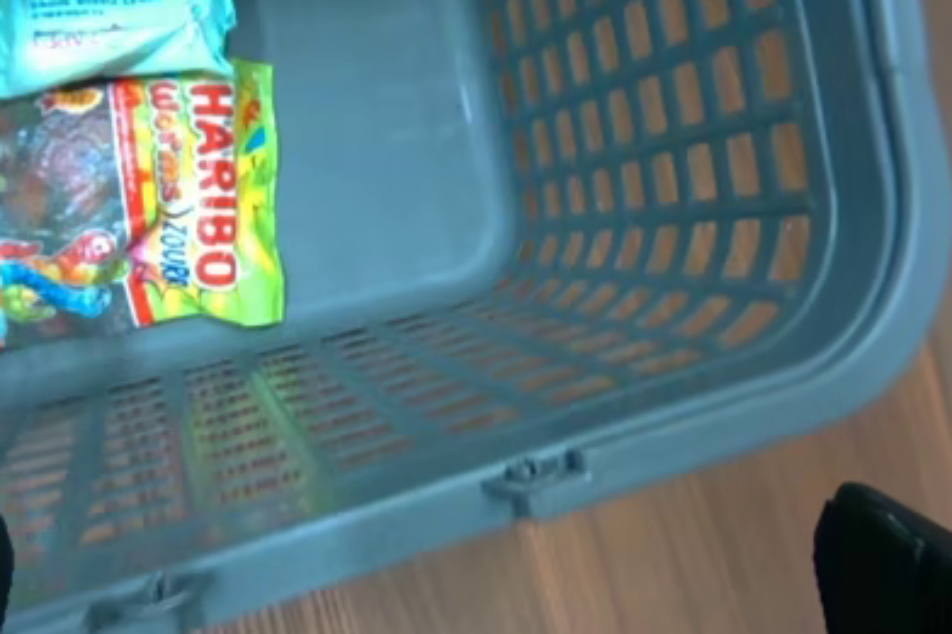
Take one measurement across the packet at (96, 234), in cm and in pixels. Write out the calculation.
Physical size ≈ 12.3 cm
Edges: (86, 85), (103, 333)
Apparent size = √((103 - 86)² + (333 - 85)²) = 249 px
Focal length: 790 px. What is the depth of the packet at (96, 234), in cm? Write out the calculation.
Distance = focal length · physical size / apparent size = 790 · 12.3 / 249 = 39.0 cm
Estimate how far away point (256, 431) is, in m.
0.289
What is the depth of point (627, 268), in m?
0.370
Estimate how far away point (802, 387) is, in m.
0.233
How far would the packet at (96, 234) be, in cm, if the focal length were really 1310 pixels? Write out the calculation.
Distance = focal length · physical size / apparent size = 1310 · 12.3 / 249 = 64.7 cm
